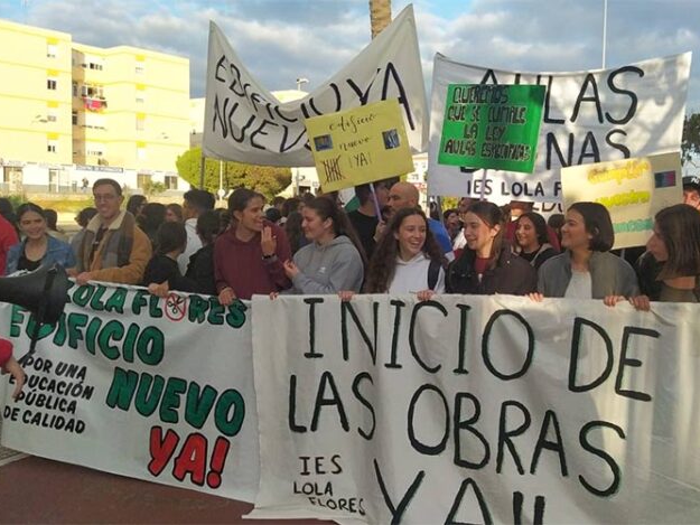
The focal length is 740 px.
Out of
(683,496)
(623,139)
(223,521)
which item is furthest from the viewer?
(623,139)

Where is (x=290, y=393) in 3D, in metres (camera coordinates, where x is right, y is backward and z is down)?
(-0.32, -4.06, 0.71)

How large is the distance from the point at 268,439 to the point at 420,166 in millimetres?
52516

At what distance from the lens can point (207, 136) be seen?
22.9 feet

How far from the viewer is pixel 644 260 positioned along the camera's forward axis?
4.18 m

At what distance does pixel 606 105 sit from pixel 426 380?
3324mm

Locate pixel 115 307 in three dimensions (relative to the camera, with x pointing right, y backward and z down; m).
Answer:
(-1.47, -4.73, 0.28)

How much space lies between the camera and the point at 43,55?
75.6 m

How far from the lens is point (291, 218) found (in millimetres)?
6942

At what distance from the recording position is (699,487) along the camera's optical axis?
3353 millimetres

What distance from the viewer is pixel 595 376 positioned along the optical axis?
3.51 meters

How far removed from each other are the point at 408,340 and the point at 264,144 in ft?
11.4

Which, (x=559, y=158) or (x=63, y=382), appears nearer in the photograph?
(x=63, y=382)

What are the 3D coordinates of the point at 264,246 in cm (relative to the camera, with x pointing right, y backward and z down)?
(-51, -450, -9)

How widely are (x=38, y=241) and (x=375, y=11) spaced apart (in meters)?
6.07

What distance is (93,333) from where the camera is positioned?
4768 millimetres

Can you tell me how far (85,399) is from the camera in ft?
15.6

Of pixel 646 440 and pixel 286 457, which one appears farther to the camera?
pixel 286 457

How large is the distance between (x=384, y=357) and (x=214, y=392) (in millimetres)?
1123

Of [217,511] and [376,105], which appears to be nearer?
[217,511]

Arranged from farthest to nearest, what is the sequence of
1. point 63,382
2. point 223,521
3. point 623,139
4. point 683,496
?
point 623,139 > point 63,382 > point 223,521 > point 683,496

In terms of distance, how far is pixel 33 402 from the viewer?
493 centimetres

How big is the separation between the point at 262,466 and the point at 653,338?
217 centimetres
